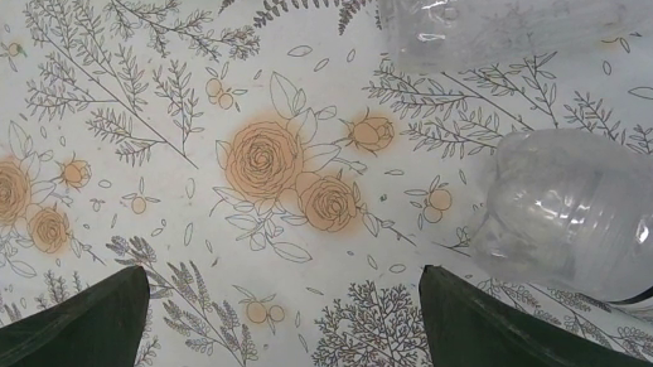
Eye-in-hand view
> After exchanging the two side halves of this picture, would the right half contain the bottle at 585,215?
no
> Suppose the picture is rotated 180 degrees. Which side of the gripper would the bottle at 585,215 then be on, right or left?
left
